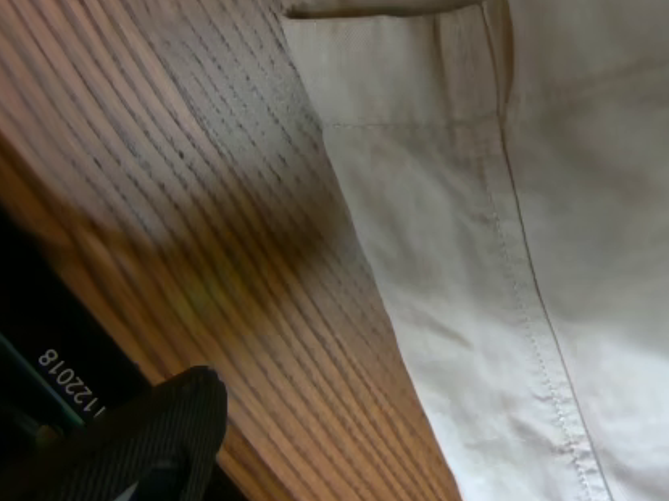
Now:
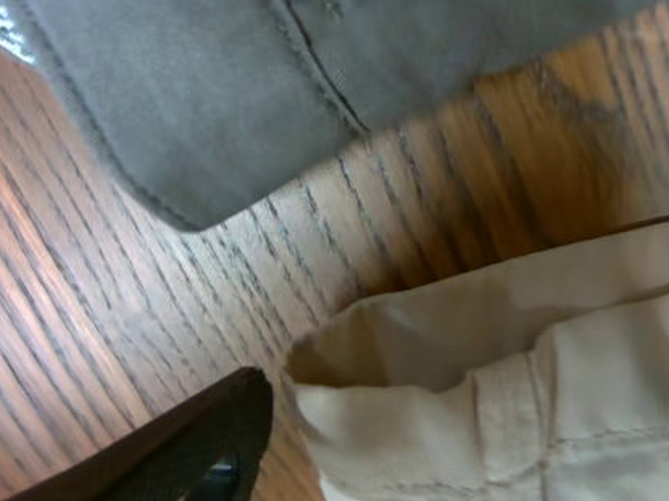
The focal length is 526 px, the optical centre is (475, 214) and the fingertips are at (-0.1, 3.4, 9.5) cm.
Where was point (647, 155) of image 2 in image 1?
out of view
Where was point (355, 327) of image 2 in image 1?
out of view
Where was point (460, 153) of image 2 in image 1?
out of view
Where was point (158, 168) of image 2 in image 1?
out of view
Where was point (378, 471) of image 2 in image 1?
[363, 107]
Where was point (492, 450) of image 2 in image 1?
[454, 86]
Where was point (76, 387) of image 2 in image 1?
[132, 91]
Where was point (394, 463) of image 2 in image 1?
[375, 98]
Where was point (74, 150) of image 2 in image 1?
out of view
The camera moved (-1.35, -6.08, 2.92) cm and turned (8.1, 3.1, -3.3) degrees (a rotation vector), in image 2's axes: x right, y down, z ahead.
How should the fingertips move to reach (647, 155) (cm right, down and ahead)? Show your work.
Same point in image 1: out of view, so can't triangulate
Depth ≈ 9.9 cm
Right of the camera = (x − centre x) × depth / focal length = (647 − 475) × 9.9 / 526 = 3.2 cm
Down from the camera = (y − centre y) × depth / focal length = (155 − 214) × 9.9 / 526 = -1.1 cm
Offset = (right, down, depth) − fingertips = (3.2, -1.1, 9.9) − (-0.1, 3.4, 9.5) = (3.3, -4.5, 0.4) cm
Between the fingers? no
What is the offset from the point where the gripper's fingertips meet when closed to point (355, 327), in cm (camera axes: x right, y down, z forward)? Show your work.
Same point in image 1: out of view, so can't triangulate
Depth ≈ 10.5 cm
Right of the camera = (x − centre x) × depth / focal length = (355 − 475) × 10.5 / 526 = -2.4 cm
Down from the camera = (y − centre y) × depth / focal length = (327 − 214) × 10.5 / 526 = 2.3 cm
Offset = (right, down, depth) − fingertips = (-2.4, 2.3, 10.5) − (-0.1, 3.4, 9.5) = (-2.3, -1.1, 1.0) cm
Between the fingers? maybe
